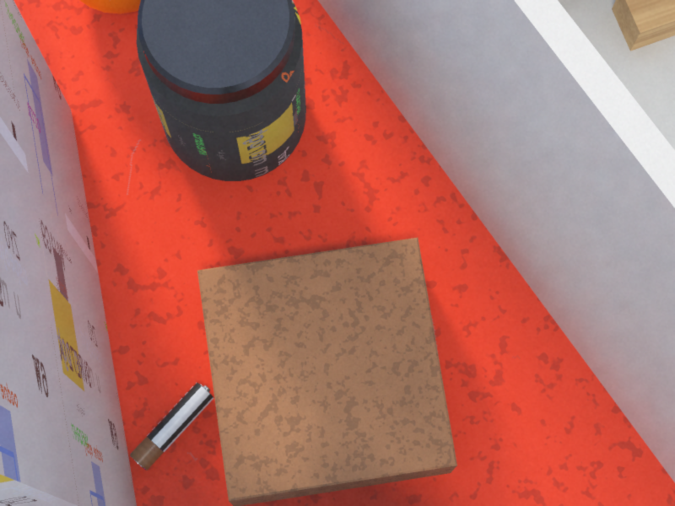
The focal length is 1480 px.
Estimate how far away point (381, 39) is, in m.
0.65
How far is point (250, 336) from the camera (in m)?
0.64
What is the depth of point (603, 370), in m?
0.65
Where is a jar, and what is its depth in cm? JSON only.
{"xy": [225, 82], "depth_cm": 57.5}
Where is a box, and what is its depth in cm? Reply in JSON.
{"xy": [326, 372], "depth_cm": 63.1}
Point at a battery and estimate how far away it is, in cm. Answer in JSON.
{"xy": [171, 426], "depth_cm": 65.2}
